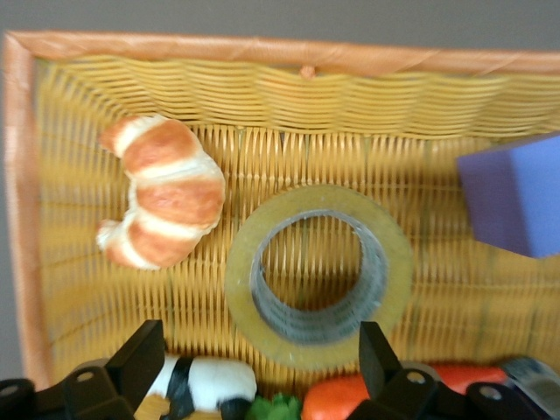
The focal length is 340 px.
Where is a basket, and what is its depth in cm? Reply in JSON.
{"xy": [372, 120], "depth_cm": 21.8}
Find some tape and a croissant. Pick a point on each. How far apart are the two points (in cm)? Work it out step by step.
Tape: pixel (310, 340), depth ≈ 20.8 cm
Croissant: pixel (178, 184), depth ≈ 19.5 cm
Difference in the image plane ≈ 12.2 cm
Depth difference = 20.8 - 19.5 = 1.3 cm
Distance = sqrt(difference in the image plane^2 + depth difference^2) = sqrt(12.2^2 + 1.3^2) = 12.3 cm
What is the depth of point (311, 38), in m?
0.23
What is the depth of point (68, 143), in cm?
20.5
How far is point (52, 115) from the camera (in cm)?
19.5
